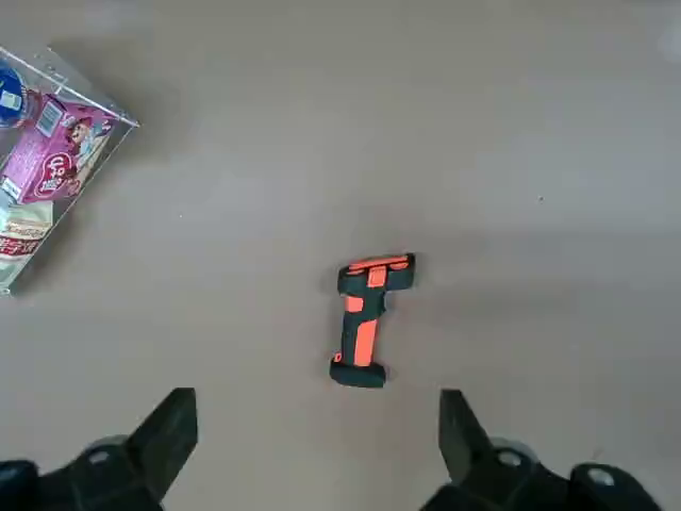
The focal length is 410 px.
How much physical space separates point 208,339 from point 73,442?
0.869 feet

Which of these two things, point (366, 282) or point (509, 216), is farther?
point (509, 216)

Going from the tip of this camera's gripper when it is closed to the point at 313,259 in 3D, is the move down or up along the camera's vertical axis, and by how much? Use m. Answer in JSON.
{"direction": "up", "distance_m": 0.054}

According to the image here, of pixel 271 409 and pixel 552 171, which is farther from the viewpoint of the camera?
pixel 271 409

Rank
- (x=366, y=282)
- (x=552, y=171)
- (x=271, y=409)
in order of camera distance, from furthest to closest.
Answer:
1. (x=271, y=409)
2. (x=552, y=171)
3. (x=366, y=282)

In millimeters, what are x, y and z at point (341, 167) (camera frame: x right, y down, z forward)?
(-2, -131, 576)

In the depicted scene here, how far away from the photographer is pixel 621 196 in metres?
0.575

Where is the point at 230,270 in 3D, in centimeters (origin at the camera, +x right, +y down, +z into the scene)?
(-16.0, 1.4, 59.2)

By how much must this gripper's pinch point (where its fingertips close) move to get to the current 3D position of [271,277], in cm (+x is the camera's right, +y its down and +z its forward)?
(-9.3, -2.8, 43.6)

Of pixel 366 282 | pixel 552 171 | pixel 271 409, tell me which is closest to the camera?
pixel 366 282

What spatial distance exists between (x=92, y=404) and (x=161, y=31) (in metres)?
0.546

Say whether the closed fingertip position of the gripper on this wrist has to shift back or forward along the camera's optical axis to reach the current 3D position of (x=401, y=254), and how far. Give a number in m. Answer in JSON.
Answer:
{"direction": "forward", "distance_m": 0.430}

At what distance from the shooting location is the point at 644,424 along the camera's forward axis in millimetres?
603

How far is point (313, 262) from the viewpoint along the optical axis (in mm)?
590

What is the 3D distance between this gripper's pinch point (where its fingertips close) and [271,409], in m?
0.495

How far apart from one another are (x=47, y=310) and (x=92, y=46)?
0.380m

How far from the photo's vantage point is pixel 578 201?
0.577 m

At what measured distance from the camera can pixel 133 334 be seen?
60.2 centimetres

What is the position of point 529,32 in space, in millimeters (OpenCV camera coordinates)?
(254, -311, 555)

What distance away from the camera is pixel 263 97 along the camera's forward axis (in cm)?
56.7

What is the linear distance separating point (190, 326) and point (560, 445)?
573mm

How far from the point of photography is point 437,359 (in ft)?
1.971

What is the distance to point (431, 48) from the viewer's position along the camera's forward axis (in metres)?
0.559

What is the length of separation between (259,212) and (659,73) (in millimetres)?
581

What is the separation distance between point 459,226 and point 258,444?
43.7 cm

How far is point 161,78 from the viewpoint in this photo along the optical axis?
566 mm
